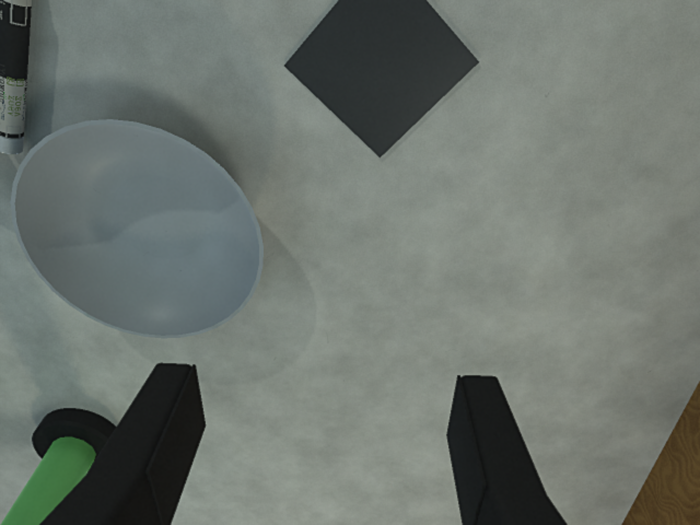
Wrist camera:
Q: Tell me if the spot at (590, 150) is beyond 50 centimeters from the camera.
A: no
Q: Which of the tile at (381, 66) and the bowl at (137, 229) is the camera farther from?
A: the bowl
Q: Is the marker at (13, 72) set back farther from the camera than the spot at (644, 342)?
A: no
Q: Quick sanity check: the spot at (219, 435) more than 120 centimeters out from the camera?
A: no
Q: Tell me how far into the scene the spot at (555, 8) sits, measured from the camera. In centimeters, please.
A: approx. 31.8 centimeters
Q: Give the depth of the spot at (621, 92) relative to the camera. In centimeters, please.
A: approx. 34.4 centimeters
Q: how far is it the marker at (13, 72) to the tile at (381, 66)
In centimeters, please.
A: approx. 24.7 centimeters
